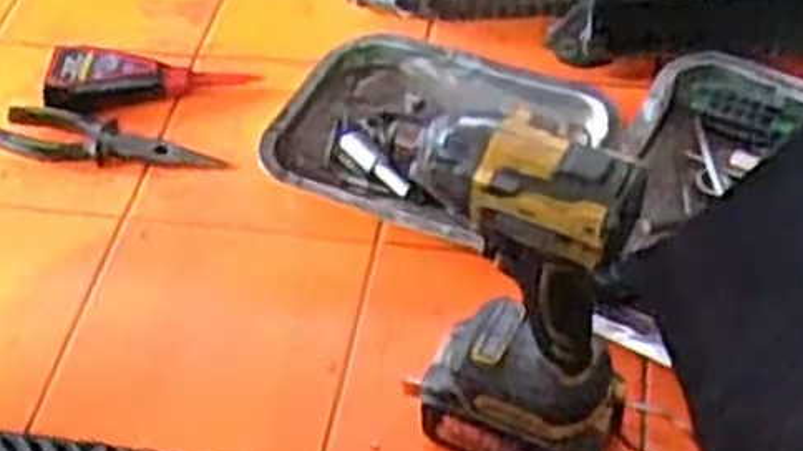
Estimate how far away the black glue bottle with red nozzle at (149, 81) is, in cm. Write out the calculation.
Opposite edges: (44, 79), (256, 79)
True size ≈ 18.1 cm
Apparent size = 256 - 44 = 212 px
Focal length ≈ 1240 px
Depth = focal length * true size / apparent size = 1240 * 18.1 / 212 = 105.9 cm
